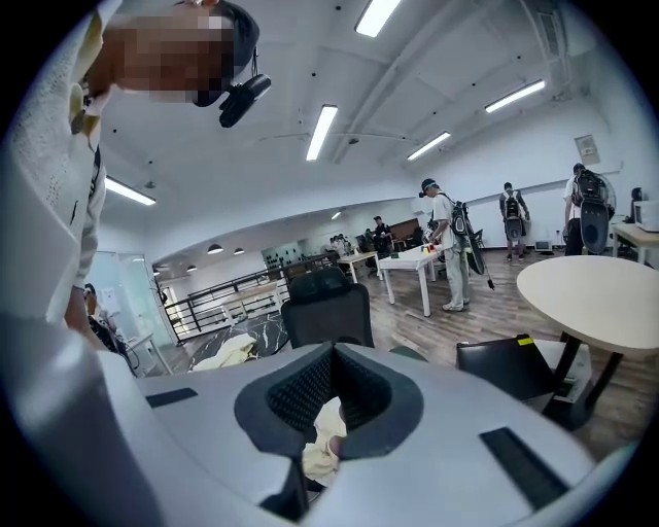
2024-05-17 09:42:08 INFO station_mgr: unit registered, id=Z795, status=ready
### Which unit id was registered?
The registered unit id is Z795.

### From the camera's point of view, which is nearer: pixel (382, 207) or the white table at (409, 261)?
white table at (409, 261)

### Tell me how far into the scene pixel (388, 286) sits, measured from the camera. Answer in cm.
268

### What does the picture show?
A fisheye view of a bright, open office-like room with tables, a black chair and several people, some wearing bulky gear on their backs.

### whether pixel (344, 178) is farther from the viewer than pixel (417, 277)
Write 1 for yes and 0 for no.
1

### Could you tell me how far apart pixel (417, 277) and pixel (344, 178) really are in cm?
354

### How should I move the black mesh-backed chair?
Hold its backrest and roll or lift it gently.

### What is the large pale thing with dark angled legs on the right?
A round-topped table.

